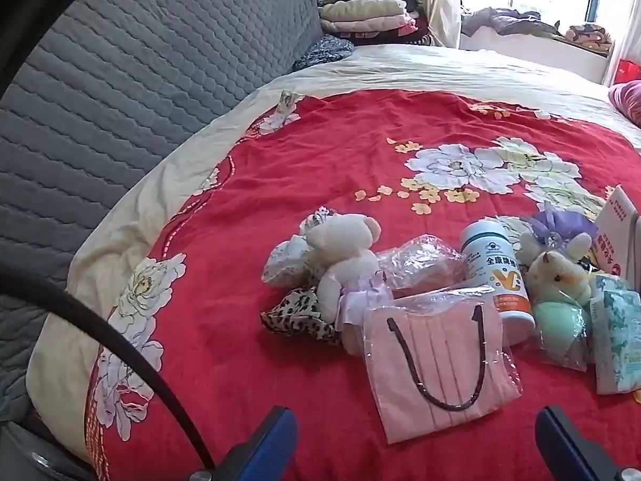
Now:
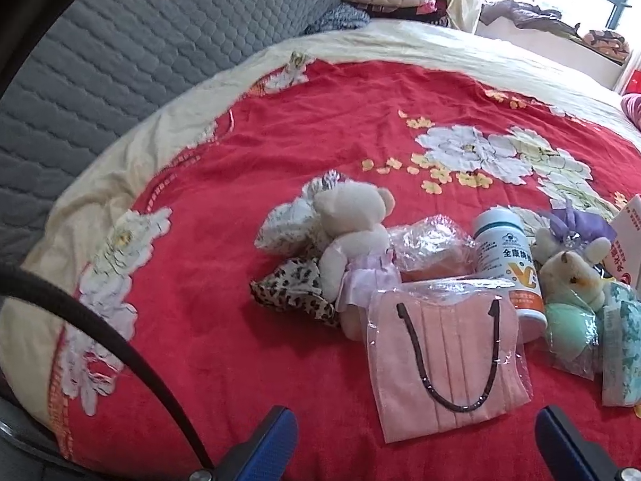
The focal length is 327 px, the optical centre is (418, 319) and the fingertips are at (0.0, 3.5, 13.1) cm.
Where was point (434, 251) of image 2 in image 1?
[420, 269]
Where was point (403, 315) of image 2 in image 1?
[393, 328]
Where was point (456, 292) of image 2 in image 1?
[440, 303]
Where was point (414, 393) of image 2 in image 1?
[410, 397]
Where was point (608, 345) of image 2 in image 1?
[597, 336]
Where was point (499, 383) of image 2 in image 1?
[489, 382]
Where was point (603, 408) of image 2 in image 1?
[599, 397]
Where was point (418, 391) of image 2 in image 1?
[414, 395]
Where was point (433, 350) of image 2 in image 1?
[423, 357]
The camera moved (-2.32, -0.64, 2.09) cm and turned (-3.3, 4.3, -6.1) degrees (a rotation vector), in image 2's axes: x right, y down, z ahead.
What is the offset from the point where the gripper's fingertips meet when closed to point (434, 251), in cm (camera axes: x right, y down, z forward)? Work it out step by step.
Match in image 1: (420, 269)
Lens distortion: small
Without the rotation = (420, 269) rotated by (3.3, -4.3, 6.1) degrees = (402, 249)
Disparity in x = 402 - 434 = -32 px
Pixels from centre = 402 - 418 = -16 px
Depth = (focal length * move right - pixels from centre * move ahead) / disparity = (327 * (-2.32) - (-16) * 2.09) / (-32) = (-758.64 - (-33.44)) / (-32) = -725.2 / (-32) = 22.7 cm
Right of the camera = (x - centre x) * depth / focal length = (434 - 418) * 22.7 / 327 = 1.1 cm
Down from the camera = (y - centre y) * depth / focal length = (251 - 319) * 22.7 / 327 = -4.7 cm
From the fingertips = (right, down, depth) - fingertips = (1.1, -4.7, 22.7) - (0.0, 3.5, 13.1) = (1.1, -8.2, 9.6) cm
Between the fingers? no
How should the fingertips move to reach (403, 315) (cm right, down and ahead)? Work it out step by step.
Match in image 1: (393, 328)
Lens distortion: small
Without the rotation = (393, 328) rotated by (3.3, -4.3, 6.1) degrees = (368, 305)
Disparity in x = 368 - 403 = -35 px
Pixels from centre = 368 - 418 = -50 px
Depth = (focal length * move right - pixels from centre * move ahead) / disparity = (327 * (-2.32) - (-50) * 2.09) / (-35) = (-758.64 - (-104.5)) / (-35) = -654.14 / (-35) = 18.7 cm
Right of the camera = (x - centre x) * depth / focal length = (403 - 418) * 18.7 / 327 = -0.9 cm
Down from the camera = (y - centre y) * depth / focal length = (315 - 319) * 18.7 / 327 = -0.2 cm
From the fingertips = (right, down, depth) - fingertips = (-0.9, -0.2, 18.7) - (0.0, 3.5, 13.1) = (-0.9, -3.7, 5.6) cm
Between the fingers? no
